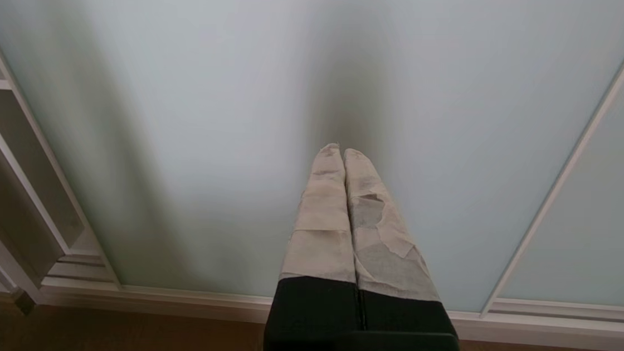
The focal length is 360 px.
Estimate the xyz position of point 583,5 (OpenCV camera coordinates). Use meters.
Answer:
(0.306, -0.191, 0.403)

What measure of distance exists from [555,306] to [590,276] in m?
0.113

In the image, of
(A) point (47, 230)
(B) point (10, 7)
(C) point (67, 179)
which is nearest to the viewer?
(B) point (10, 7)

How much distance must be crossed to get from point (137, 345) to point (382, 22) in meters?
0.796

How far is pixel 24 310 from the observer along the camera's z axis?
812 millimetres

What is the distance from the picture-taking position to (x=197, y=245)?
68.9 centimetres

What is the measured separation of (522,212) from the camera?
23.64 inches

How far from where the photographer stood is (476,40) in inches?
17.03

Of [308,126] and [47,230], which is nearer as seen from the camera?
[308,126]

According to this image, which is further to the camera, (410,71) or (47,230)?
(47,230)

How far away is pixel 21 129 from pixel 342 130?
2.142 feet

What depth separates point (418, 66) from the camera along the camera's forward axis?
0.455 meters

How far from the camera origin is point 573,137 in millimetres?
508

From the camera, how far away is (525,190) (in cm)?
57.1

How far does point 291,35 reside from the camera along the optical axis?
0.440 m

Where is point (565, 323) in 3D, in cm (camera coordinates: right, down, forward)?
(56.5, 33.0, 79.2)

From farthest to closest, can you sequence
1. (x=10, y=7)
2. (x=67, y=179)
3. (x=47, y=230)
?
(x=47, y=230) > (x=67, y=179) > (x=10, y=7)

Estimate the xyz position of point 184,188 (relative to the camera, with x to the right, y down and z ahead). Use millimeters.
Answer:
(-215, 21, 599)

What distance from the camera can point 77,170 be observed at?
0.587 meters

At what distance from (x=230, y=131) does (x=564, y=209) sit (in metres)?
0.557

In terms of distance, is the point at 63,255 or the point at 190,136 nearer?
the point at 190,136

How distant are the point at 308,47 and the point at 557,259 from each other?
610 millimetres

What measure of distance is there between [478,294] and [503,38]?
0.540 meters
